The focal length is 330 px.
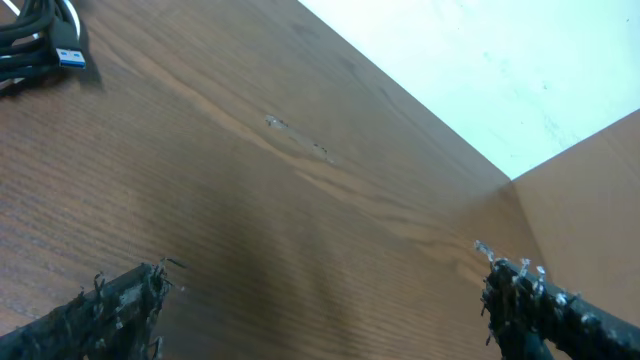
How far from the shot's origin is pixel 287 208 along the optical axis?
263mm

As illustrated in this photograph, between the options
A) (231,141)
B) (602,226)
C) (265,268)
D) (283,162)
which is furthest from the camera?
(602,226)

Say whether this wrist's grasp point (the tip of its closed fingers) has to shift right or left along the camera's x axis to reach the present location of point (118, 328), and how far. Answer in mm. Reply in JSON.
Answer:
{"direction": "left", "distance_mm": 46}

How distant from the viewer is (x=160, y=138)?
0.226 meters

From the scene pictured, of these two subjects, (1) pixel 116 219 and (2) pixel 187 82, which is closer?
(1) pixel 116 219

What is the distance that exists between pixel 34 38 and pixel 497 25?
573 mm

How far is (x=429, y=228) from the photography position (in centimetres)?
38.4

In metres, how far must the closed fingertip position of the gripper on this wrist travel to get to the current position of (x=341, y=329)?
0.158

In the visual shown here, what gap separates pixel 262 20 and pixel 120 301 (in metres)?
0.403

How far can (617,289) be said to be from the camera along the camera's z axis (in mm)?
467

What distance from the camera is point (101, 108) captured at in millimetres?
210

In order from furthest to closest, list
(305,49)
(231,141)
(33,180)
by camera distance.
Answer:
(305,49), (231,141), (33,180)

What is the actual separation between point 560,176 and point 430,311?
498 mm

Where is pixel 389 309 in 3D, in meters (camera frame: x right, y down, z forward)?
(0.061, 0.110, 0.272)

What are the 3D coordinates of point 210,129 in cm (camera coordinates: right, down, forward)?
(-8.5, -3.9, 25.9)

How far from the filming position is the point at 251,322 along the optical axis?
0.196 m

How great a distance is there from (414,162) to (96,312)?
0.432 meters

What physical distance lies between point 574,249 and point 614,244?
53 mm

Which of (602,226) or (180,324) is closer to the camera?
(180,324)

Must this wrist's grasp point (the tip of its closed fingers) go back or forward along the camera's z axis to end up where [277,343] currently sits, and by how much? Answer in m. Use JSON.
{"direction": "forward", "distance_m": 0.103}

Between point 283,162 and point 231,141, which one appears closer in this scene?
point 231,141

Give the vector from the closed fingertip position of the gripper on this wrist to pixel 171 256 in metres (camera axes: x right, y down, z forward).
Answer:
(-0.085, 0.011, 0.093)

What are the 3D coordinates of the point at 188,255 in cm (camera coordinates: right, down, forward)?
(-7.7, 4.7, 19.5)

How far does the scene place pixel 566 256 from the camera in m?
0.543

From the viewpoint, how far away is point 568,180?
60.1 cm

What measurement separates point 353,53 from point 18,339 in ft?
1.793

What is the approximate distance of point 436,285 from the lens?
0.331m
